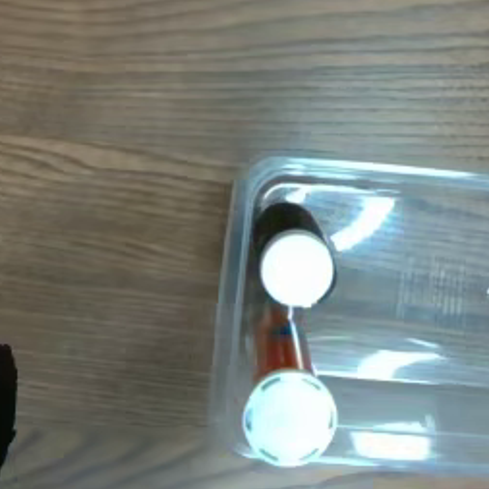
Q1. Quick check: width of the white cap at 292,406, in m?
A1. Around 0.027 metres across.

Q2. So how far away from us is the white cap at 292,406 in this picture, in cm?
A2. 18.0 centimetres, roughly.

